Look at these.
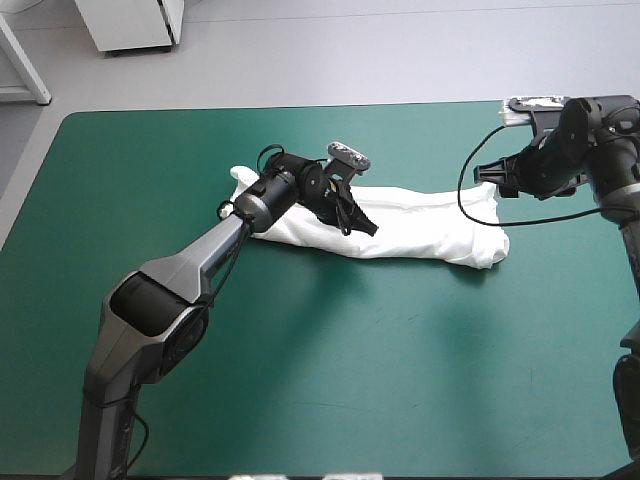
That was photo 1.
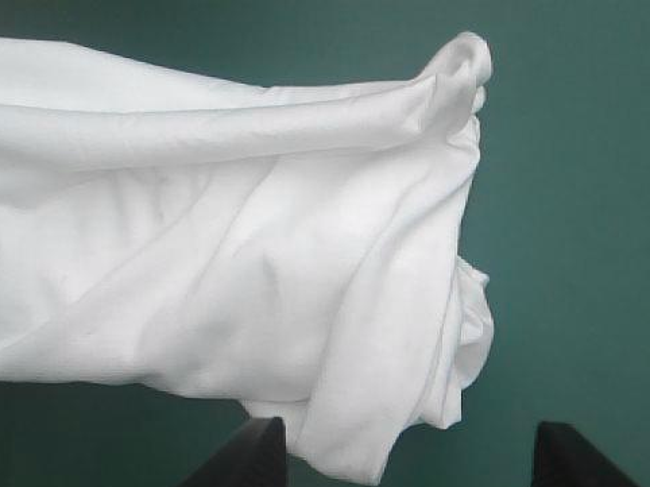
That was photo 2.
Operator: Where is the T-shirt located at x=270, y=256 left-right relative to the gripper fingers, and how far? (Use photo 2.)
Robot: Left 5.1 cm
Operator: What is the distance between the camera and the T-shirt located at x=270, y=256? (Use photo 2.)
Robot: 24.9 cm
